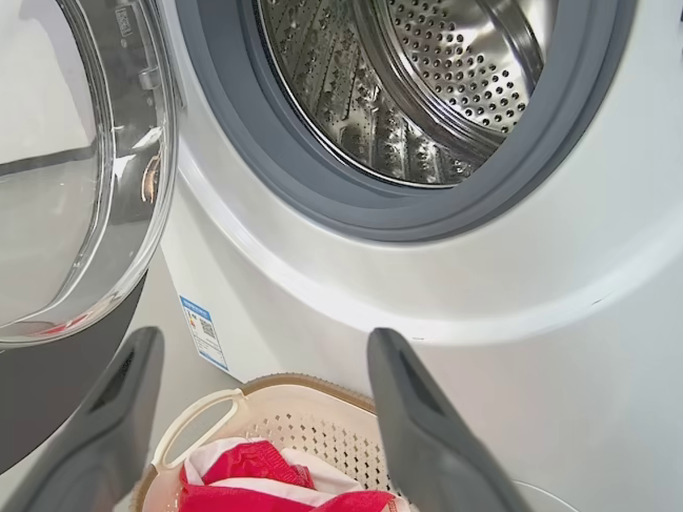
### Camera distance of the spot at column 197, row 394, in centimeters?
70.8

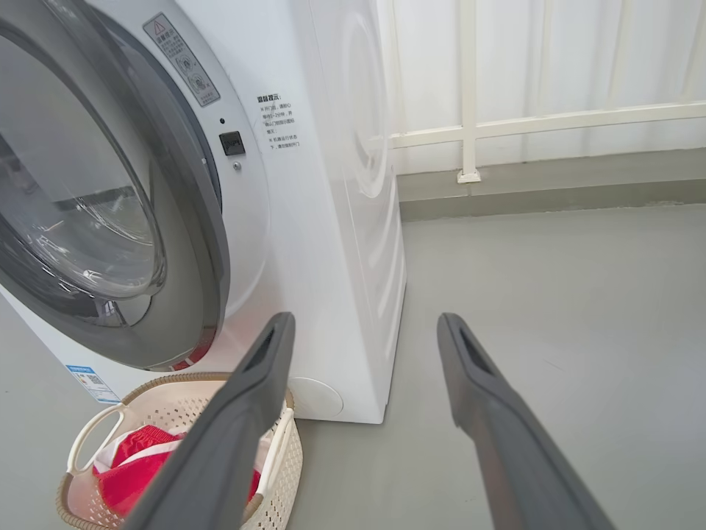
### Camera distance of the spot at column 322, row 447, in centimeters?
58.2

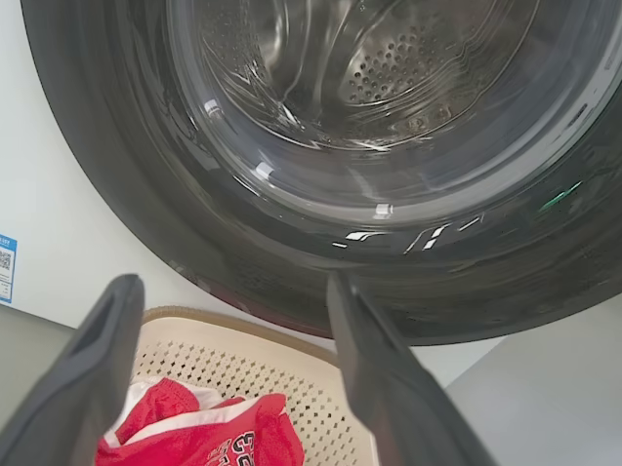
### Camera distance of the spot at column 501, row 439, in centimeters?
82.0

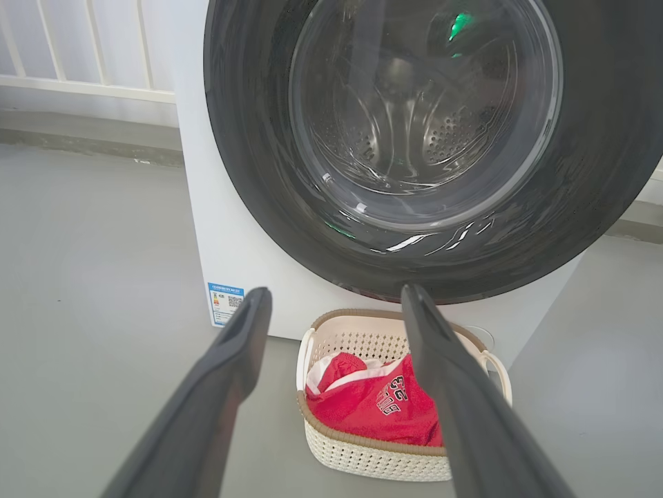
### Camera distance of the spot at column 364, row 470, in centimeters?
43.9

